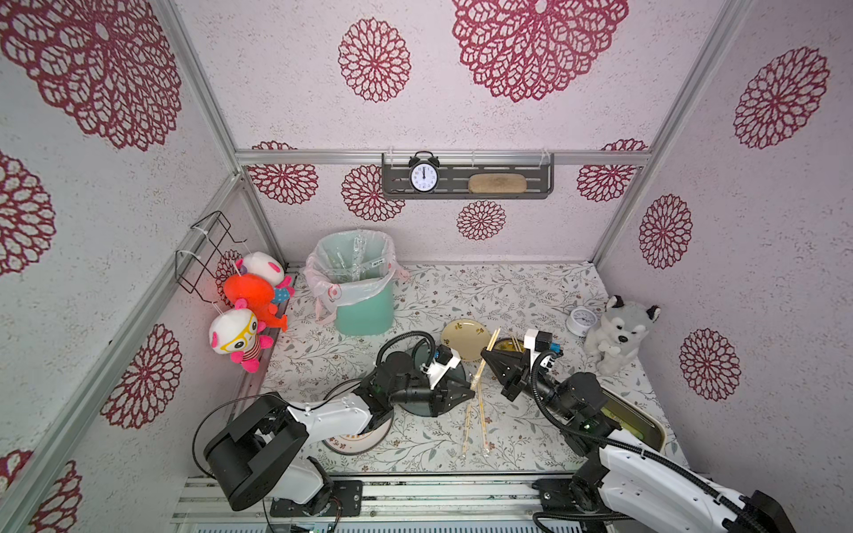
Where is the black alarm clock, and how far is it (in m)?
(424, 177), 0.915 m
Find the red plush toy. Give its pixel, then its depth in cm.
(257, 292), 92.4 cm
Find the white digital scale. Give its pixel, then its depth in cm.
(607, 397), 56.5 cm
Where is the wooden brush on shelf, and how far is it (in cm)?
(477, 183), 92.5 cm
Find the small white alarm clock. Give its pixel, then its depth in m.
(581, 319), 1.034 m
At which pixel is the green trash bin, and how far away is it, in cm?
(353, 270), 92.3 cm
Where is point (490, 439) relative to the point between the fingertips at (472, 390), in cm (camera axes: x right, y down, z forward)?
6.0, 15.1, 8.8
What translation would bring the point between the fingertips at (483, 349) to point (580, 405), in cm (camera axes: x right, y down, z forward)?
15.0, 7.7, -11.6
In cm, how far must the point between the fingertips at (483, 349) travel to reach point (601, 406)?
23.3
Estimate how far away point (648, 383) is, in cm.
93.4
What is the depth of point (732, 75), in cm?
72.3
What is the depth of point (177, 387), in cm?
75.5
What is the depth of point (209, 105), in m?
0.821
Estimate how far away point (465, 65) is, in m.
0.788
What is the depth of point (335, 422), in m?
0.544
